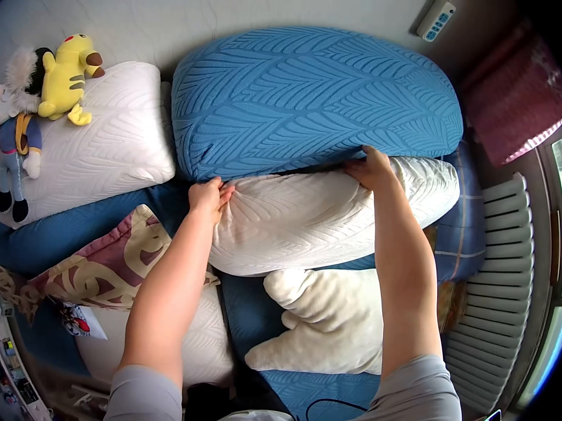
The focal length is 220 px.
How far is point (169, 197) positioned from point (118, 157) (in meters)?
0.165

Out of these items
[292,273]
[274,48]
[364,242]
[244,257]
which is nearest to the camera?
[274,48]

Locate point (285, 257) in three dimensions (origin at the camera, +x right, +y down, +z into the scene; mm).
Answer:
(11, 104, 469)

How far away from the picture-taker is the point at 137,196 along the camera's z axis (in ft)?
1.464

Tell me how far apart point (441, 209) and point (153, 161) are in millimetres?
741

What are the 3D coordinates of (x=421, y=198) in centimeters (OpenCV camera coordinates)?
(36.1, -2.9, 47.1)

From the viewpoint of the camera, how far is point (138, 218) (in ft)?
1.159

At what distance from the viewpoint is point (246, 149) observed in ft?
1.308

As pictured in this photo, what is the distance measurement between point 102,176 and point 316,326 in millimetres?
699

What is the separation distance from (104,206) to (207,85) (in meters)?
0.387

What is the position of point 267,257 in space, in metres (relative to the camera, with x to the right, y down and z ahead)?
(-0.028, 0.102, 0.459)

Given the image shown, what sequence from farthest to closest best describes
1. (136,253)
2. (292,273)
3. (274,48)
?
1. (292,273)
2. (136,253)
3. (274,48)

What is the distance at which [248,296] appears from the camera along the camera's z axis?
2.304 feet

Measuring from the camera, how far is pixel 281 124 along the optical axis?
1.230ft

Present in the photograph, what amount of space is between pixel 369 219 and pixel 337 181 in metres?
0.109

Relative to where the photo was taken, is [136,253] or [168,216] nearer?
[136,253]

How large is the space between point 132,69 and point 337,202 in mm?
523

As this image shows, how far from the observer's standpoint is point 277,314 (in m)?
0.661

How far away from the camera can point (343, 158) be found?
1.553 ft

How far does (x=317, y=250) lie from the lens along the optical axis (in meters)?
0.474

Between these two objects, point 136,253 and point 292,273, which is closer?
point 136,253

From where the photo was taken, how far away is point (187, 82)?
32.7cm

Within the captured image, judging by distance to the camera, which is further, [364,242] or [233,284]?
[233,284]
